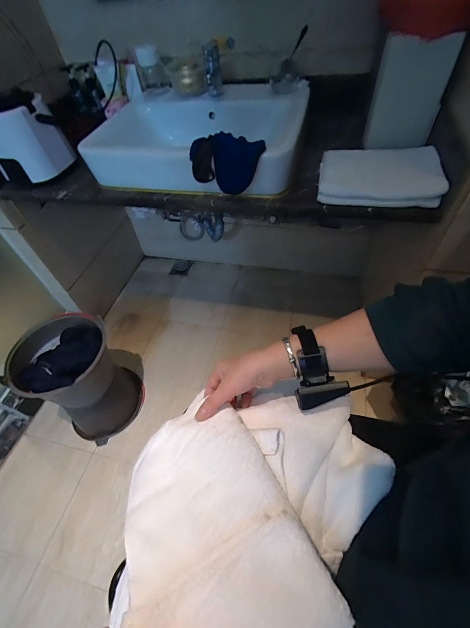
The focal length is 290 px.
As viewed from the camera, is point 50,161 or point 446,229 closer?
point 446,229

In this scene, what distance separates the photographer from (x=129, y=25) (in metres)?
0.804

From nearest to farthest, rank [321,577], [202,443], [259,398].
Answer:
[321,577] < [202,443] < [259,398]

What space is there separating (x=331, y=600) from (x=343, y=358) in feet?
0.765

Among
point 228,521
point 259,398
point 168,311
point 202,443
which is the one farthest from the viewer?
point 168,311

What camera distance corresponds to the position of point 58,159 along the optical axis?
782mm

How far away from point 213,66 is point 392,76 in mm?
444

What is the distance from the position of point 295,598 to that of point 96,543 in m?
0.858

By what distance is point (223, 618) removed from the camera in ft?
0.818

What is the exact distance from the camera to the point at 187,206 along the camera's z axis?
0.722 m

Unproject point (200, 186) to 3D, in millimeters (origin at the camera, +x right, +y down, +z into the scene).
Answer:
(-83, -302, 686)

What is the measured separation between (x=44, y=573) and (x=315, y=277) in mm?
1458

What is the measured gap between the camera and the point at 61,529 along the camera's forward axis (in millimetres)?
877

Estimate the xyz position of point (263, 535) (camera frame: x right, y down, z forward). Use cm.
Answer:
(2.9, 22.5, 29.6)

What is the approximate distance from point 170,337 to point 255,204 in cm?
78.4

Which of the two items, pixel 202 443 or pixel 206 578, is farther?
pixel 202 443

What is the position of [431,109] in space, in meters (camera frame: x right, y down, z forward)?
(0.533, -0.554, 0.786)

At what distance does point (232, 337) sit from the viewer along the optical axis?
4.027 feet

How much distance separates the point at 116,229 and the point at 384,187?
123.1 centimetres

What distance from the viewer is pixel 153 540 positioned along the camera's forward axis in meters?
0.323

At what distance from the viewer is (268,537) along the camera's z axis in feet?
0.965

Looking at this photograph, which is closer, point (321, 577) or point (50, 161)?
point (321, 577)

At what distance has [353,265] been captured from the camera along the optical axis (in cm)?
154.6
